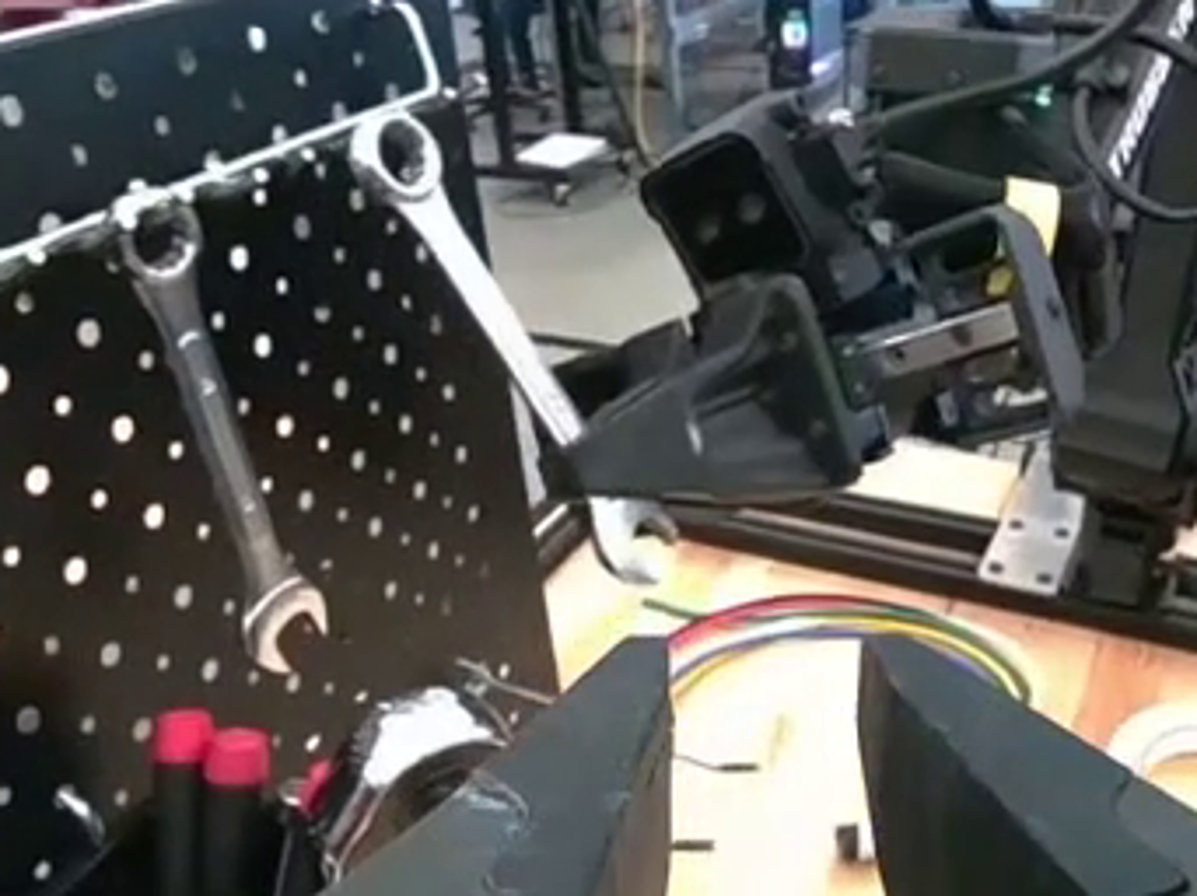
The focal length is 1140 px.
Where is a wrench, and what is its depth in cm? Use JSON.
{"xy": [152, 215], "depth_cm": 23.8}
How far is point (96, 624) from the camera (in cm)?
28.2
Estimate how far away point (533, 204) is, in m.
4.451
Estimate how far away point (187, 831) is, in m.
0.270
